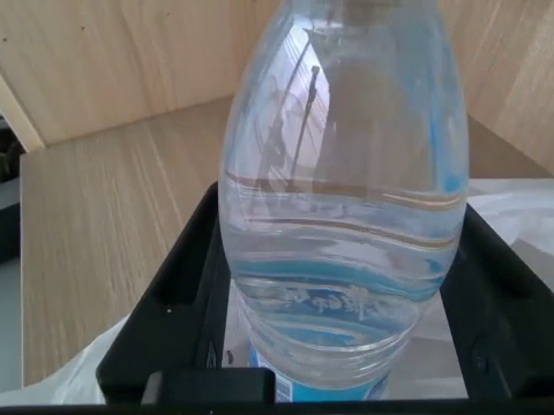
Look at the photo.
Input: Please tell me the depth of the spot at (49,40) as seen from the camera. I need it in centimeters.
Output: It's 36.5 cm away.
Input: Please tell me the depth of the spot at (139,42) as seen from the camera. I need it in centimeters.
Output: It's 39.3 cm away.
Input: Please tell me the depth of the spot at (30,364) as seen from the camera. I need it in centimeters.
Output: It's 26.4 cm away.
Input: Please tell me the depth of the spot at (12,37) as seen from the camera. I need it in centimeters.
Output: It's 35.2 cm away.
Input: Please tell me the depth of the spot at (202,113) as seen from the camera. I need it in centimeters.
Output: It's 44.4 cm away.
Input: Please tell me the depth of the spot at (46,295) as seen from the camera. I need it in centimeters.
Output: It's 30.1 cm away.
